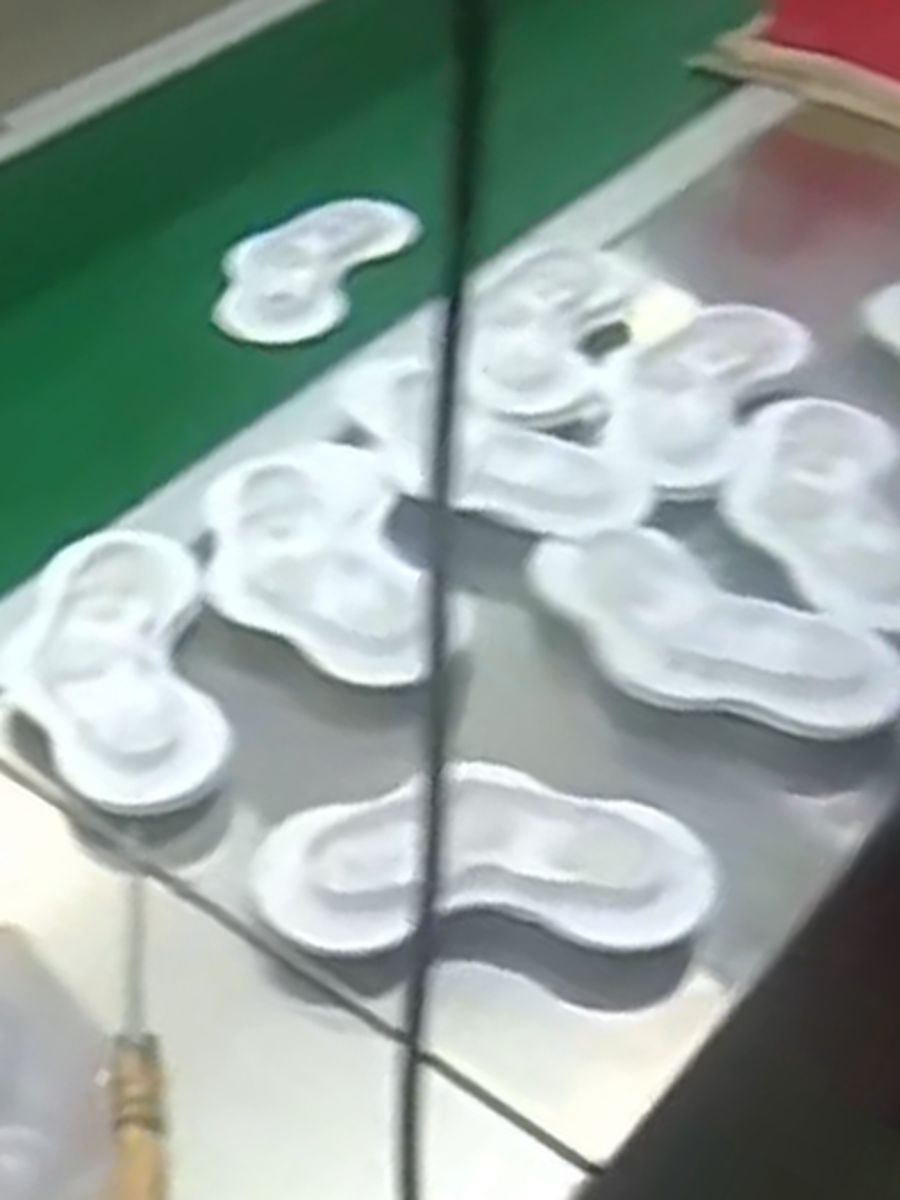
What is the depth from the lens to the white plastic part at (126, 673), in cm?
69.7
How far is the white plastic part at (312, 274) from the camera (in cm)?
94.3
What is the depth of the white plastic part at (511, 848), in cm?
60.0
